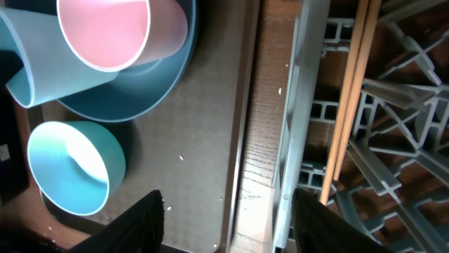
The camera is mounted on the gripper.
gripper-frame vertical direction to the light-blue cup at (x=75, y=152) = Down
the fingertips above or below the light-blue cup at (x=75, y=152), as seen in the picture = Below
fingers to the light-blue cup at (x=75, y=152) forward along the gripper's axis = 197 millimeters
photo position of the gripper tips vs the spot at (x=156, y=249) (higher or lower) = Higher
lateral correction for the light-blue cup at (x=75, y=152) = Left
